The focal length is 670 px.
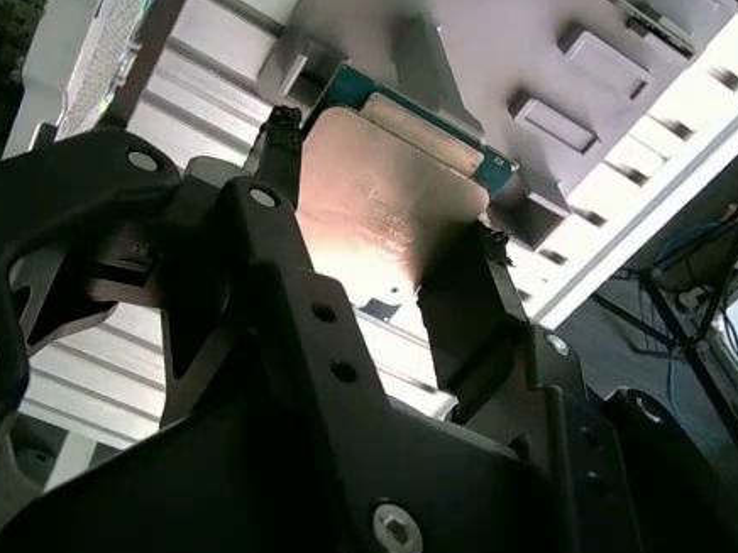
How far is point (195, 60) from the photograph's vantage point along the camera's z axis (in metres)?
0.40

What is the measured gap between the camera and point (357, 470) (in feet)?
0.22

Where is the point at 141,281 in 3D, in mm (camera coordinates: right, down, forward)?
(-36, 1, 104)

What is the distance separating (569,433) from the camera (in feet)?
0.30

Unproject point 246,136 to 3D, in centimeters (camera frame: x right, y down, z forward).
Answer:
(-8.0, -9.2, 43.1)

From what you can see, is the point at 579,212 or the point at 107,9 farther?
the point at 579,212

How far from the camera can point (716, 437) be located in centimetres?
190.7

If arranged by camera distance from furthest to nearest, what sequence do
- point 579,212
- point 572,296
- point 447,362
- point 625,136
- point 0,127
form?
point 572,296 → point 579,212 → point 625,136 → point 0,127 → point 447,362

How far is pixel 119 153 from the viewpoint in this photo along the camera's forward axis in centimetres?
10.1

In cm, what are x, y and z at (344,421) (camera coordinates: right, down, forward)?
(-0.3, 1.5, 7.2)

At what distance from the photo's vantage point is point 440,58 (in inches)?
13.25

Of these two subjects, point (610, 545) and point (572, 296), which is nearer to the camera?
point (610, 545)

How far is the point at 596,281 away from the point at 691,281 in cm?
108.6

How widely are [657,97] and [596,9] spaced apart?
7.1cm

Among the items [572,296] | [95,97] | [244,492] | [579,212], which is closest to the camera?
[244,492]

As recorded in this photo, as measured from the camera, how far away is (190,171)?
0.12 m

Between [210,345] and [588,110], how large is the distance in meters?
0.38

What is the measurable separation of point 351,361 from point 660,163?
0.43 m

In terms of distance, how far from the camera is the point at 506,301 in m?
0.13

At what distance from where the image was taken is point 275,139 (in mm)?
133

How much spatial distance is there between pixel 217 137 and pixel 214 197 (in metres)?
0.34

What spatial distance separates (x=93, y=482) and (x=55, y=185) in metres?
0.04
